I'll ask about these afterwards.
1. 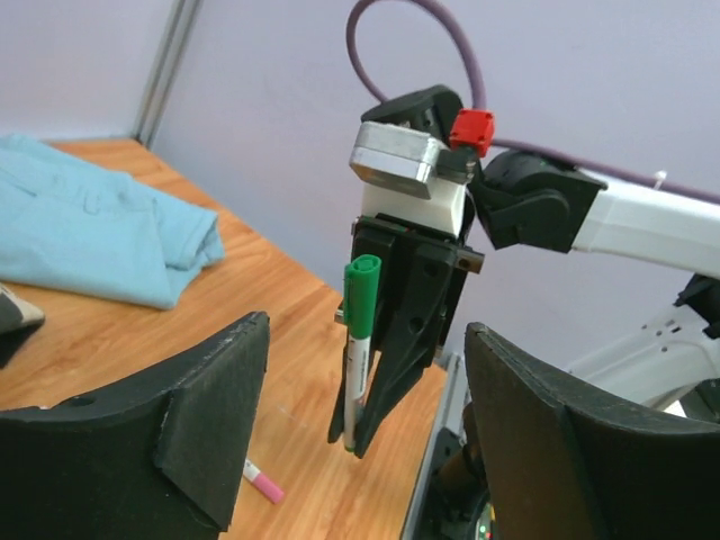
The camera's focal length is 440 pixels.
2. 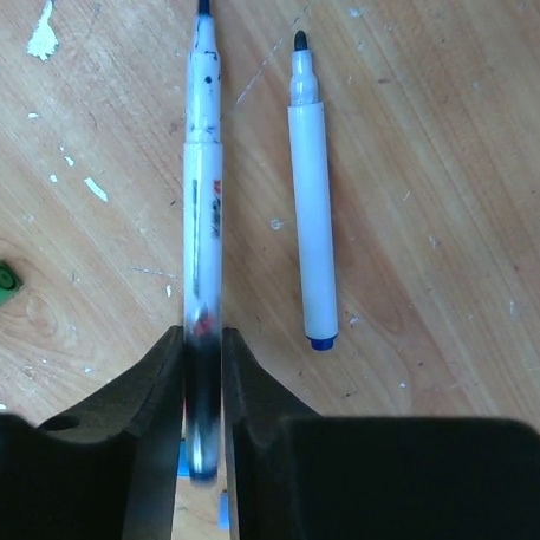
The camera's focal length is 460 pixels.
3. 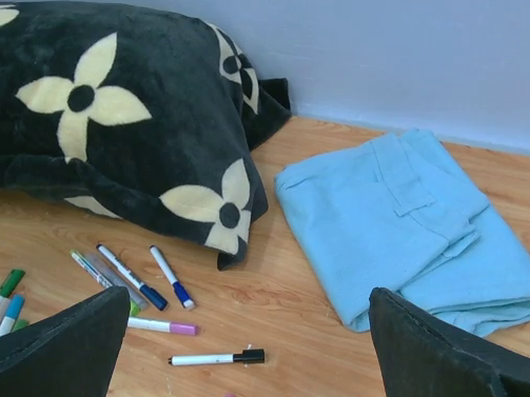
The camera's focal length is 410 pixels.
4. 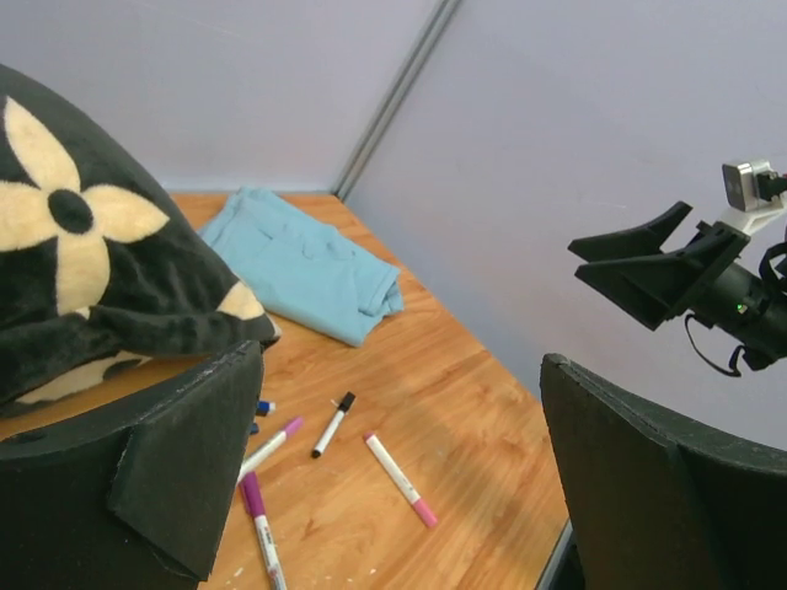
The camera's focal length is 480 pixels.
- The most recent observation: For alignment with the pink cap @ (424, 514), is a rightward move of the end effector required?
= Yes.
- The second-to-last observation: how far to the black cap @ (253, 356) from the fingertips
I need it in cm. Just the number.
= 30.1
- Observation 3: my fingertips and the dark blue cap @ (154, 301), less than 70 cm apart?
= Yes.
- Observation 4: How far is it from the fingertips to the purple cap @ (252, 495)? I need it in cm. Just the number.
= 34.4
